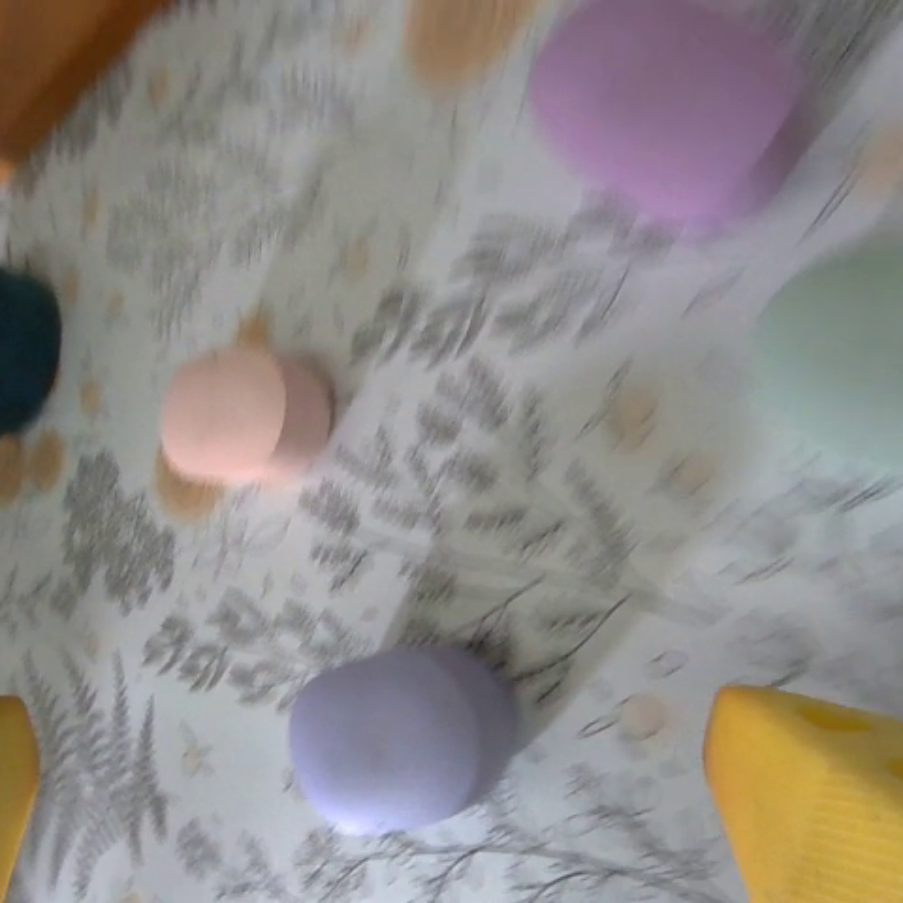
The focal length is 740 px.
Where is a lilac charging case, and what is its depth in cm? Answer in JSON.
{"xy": [405, 734], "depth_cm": 17.0}
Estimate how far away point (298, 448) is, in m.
0.215
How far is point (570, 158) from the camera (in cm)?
15.6
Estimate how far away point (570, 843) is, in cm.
16.8
